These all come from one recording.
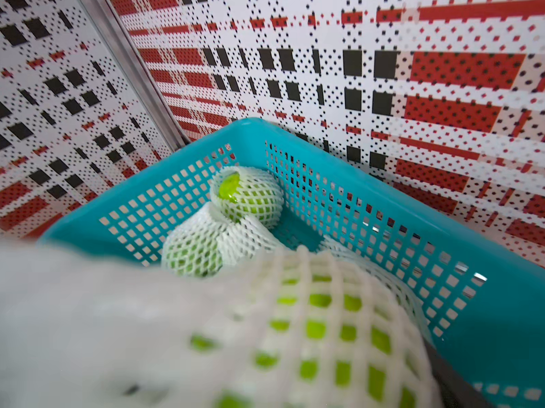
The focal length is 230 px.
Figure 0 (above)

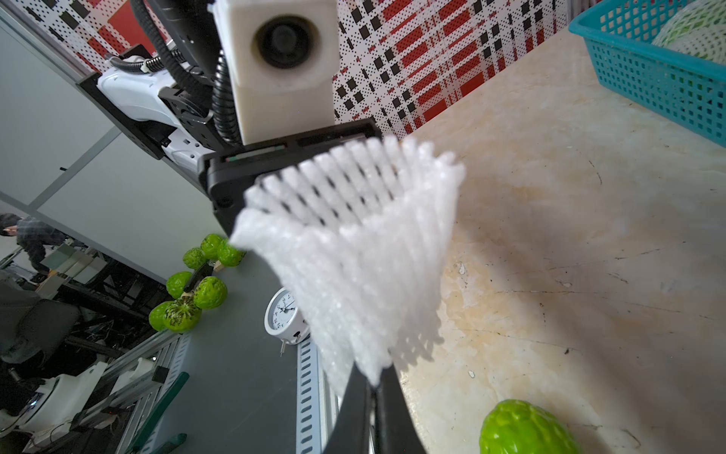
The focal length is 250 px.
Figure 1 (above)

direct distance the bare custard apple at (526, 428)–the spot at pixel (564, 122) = 17.3 inches
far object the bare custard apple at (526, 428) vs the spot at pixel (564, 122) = the spot at pixel (564, 122)
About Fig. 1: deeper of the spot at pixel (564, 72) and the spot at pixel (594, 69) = the spot at pixel (564, 72)
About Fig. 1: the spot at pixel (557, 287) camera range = 11.5 inches
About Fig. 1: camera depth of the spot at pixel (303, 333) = 16.8 inches
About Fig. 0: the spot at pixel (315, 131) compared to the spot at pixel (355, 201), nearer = the spot at pixel (355, 201)
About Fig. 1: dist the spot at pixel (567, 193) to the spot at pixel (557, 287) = 5.4 inches
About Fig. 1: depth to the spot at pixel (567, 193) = 13.8 inches
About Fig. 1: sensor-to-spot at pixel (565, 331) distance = 10.4 inches
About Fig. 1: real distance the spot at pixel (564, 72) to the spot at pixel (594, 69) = 3.6 inches
